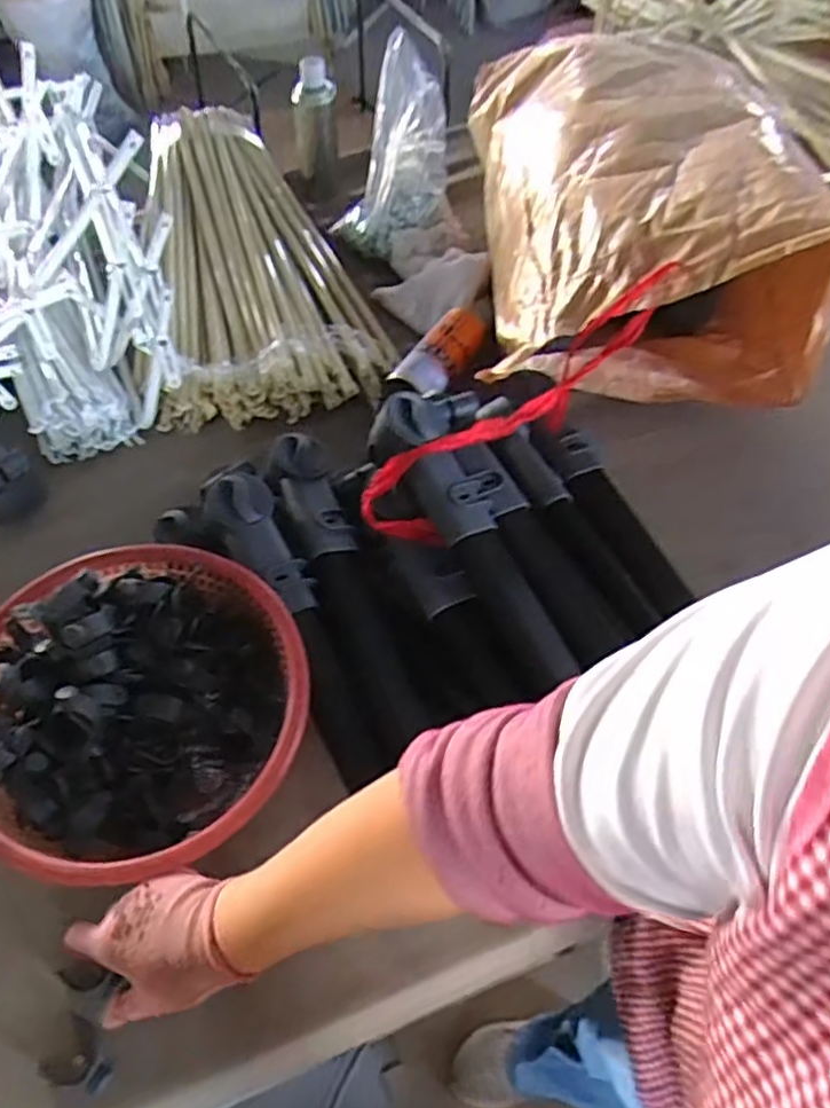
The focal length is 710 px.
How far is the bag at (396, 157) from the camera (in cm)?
99.6
